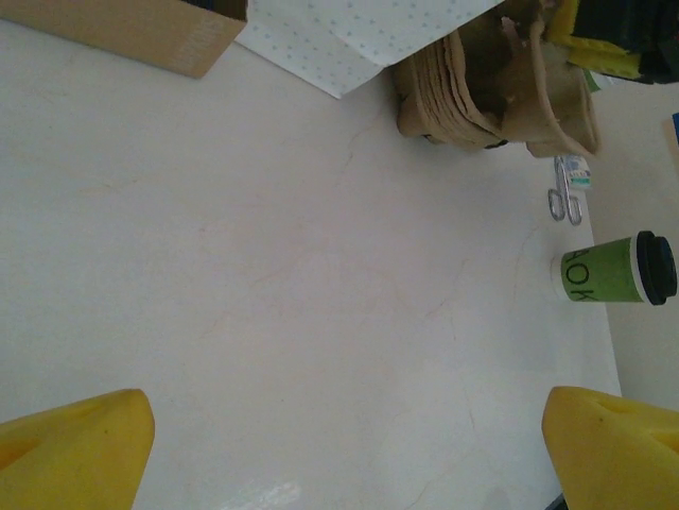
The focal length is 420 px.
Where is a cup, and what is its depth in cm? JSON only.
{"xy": [630, 270], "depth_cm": 47.3}
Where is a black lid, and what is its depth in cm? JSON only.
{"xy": [654, 257], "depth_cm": 46.9}
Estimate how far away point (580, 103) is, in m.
0.335
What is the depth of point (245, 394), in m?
0.239
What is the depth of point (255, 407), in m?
0.241
